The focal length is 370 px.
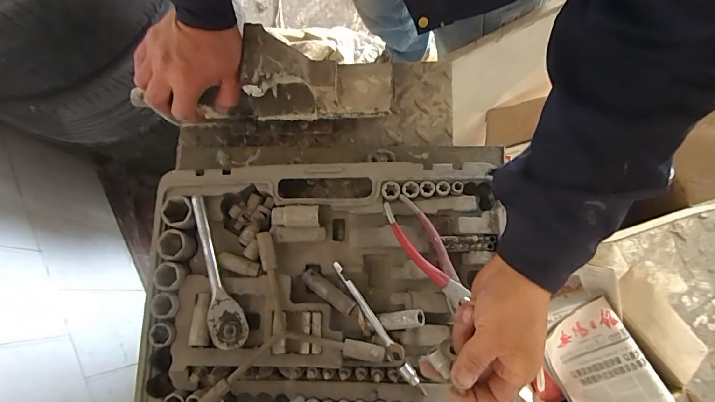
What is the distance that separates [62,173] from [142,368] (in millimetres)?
852

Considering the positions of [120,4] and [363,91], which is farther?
[120,4]

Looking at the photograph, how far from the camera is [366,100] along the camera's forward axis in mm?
509

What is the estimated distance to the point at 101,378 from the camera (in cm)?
78.7

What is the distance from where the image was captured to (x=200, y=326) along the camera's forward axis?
46.1cm

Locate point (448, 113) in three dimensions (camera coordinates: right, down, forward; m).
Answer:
(0.136, -0.130, 0.561)

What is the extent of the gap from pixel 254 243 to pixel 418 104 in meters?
0.314

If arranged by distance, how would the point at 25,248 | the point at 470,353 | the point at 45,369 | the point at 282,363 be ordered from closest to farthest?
the point at 470,353
the point at 282,363
the point at 45,369
the point at 25,248

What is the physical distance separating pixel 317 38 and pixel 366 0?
0.565m

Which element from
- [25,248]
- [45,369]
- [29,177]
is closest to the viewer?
[45,369]

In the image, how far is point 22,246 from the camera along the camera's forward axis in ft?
2.689

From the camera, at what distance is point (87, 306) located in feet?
3.007

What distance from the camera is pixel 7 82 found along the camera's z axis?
26.78 inches

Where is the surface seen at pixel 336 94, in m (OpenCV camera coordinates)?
(-0.027, -0.140, 0.499)

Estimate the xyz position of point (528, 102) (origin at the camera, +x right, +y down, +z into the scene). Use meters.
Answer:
(0.416, -0.238, 0.913)

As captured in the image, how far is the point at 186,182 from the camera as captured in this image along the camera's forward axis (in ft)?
1.719

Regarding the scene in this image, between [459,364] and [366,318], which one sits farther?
[366,318]

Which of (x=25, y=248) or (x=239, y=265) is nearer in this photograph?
(x=239, y=265)

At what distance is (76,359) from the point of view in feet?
2.461

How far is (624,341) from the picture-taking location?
81.3 cm

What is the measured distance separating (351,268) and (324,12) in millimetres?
1314

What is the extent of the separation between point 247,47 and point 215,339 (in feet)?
1.158

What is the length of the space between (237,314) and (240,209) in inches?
5.67
